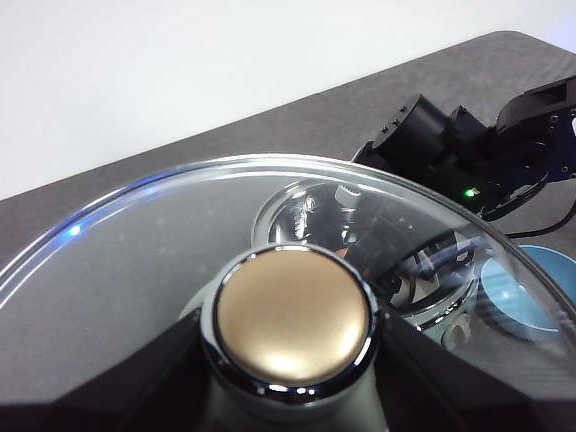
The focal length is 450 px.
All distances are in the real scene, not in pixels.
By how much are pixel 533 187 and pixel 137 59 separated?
0.657 m

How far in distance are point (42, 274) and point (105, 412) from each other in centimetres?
11.3

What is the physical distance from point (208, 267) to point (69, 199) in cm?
70.5

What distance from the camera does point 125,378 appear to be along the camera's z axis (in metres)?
0.088

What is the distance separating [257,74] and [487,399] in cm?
89.0

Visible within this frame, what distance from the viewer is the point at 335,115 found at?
0.913 metres

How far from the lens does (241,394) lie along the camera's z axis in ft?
0.307

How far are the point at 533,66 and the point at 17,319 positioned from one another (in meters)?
1.080

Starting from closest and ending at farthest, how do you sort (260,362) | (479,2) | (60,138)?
(260,362) < (60,138) < (479,2)

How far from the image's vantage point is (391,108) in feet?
2.989

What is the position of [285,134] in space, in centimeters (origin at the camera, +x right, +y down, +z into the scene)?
(-0.5, -15.8, 88.2)

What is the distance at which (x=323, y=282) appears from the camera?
10.7 cm

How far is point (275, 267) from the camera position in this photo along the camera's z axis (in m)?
0.110

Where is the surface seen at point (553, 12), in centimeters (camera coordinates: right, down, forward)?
(68.9, -52.9, 118.8)

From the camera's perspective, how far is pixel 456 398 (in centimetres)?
7.9

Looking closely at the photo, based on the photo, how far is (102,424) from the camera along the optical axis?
0.225 feet

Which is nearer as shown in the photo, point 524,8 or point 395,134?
point 395,134

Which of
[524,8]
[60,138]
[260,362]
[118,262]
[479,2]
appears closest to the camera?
[260,362]

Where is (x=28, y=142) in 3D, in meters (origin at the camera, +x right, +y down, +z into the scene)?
(-0.440, -0.125, 0.779)

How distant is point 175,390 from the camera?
0.311ft

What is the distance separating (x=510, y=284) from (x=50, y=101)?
0.781 m

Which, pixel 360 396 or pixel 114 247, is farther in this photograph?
pixel 114 247

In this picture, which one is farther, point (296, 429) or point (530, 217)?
point (530, 217)
